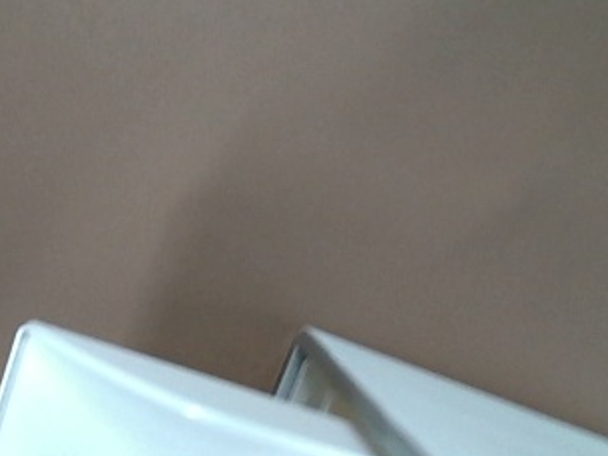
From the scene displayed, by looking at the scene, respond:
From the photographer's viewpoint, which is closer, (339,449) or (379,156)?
(339,449)

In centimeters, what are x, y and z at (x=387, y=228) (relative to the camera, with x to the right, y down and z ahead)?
(5.1, 0.1, 49.5)

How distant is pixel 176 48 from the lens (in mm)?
458

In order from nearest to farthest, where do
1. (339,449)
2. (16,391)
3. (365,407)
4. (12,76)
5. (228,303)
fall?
(339,449)
(16,391)
(365,407)
(12,76)
(228,303)

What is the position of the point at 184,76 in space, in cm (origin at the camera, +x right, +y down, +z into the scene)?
(-7.1, -8.8, 46.1)

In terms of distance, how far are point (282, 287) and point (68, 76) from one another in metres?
0.179

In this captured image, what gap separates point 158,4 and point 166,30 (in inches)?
0.58

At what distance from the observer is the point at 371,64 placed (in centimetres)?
48.2

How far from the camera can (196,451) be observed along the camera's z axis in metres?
0.333

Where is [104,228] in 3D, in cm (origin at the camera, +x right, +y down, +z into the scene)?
(-12.1, 0.0, 46.1)

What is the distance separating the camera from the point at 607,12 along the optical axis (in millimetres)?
507

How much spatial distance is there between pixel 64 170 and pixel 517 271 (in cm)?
29.3

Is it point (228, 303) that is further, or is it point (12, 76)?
point (228, 303)

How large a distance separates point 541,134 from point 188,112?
220mm

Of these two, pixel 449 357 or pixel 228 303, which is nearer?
pixel 228 303

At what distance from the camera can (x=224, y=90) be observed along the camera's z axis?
46.6 centimetres

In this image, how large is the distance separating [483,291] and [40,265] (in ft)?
0.921

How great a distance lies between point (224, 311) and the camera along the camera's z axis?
48.0 centimetres

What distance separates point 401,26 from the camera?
482mm

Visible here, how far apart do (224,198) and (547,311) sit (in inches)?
8.91

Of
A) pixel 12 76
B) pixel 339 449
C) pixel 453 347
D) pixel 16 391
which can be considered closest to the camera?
pixel 339 449

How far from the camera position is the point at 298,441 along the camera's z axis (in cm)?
28.2

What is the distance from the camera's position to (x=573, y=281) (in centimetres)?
52.4
